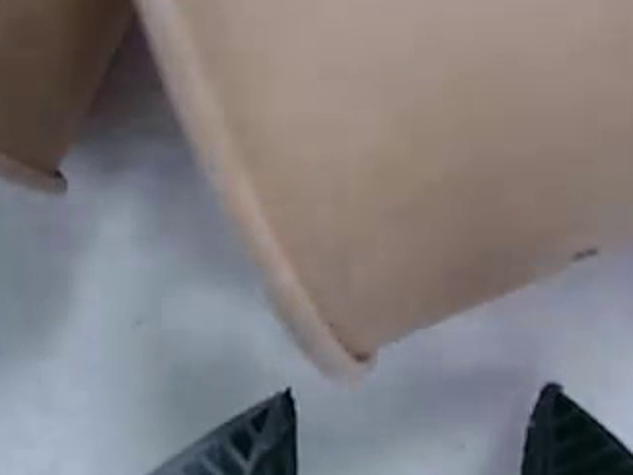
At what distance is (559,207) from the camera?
8.1 cm

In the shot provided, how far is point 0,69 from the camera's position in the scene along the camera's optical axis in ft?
0.348

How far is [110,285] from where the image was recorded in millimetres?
149

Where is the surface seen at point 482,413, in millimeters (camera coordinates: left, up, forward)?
(-24, -26, 128)

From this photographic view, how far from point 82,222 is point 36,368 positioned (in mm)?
26

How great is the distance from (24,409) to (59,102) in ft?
0.196

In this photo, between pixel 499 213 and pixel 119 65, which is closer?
pixel 499 213

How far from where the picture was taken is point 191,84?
6.8 centimetres

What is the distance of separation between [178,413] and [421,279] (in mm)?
73

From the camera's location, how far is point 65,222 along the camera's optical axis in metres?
0.152

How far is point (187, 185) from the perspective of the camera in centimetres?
14.6

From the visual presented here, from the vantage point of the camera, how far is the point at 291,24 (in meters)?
0.070

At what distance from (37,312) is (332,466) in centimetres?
5.8

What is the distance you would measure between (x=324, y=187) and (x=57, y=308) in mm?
91

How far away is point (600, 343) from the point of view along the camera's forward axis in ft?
0.406

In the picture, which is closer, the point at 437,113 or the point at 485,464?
the point at 437,113

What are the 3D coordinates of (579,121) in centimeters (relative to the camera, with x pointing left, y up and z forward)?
(-2.3, 1.0, 7.5)

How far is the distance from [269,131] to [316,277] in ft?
0.047

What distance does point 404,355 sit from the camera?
5.23 inches

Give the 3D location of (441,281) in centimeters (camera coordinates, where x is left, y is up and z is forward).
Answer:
(-1.2, -0.4, 8.4)
